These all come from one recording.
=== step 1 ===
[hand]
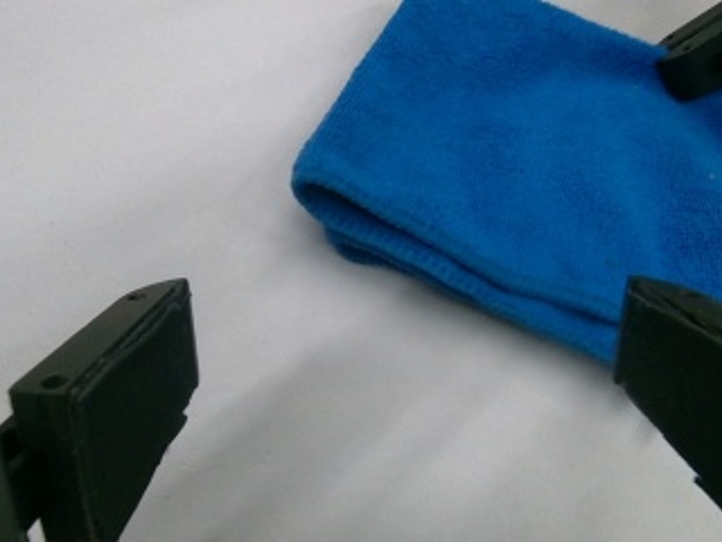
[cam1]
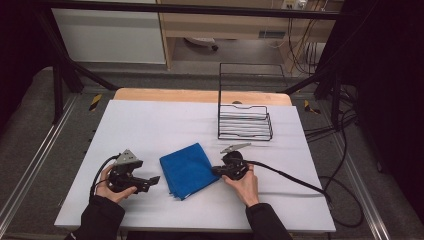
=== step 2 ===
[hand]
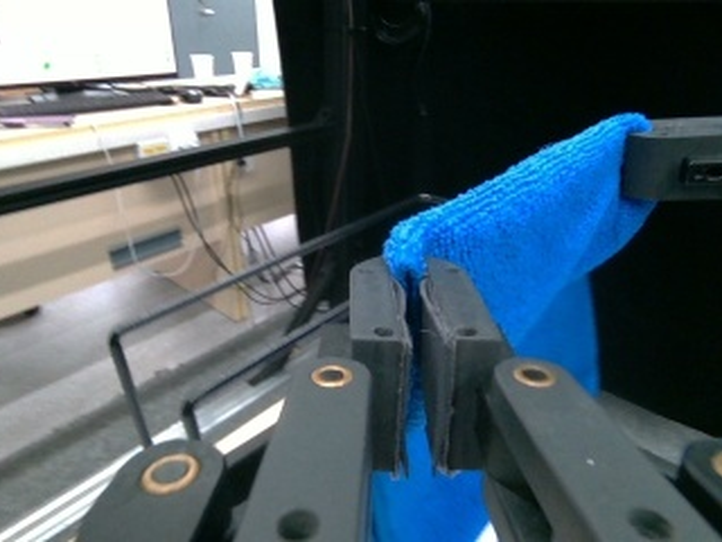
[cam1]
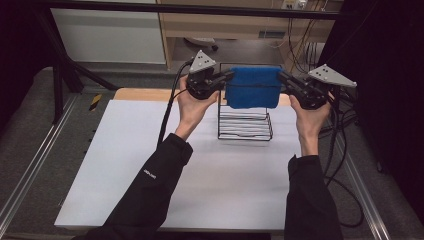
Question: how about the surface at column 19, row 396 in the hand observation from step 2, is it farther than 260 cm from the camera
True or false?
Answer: False

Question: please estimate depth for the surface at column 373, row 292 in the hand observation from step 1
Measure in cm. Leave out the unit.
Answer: 15.8

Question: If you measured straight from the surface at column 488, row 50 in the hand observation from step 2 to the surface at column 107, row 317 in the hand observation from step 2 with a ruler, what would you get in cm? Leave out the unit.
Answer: 150.5

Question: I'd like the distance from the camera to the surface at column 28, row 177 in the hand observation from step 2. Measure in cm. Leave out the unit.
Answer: 106.6

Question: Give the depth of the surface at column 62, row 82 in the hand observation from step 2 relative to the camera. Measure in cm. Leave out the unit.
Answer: 137.7

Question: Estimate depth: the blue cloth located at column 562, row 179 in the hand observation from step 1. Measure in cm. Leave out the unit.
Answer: 17.8

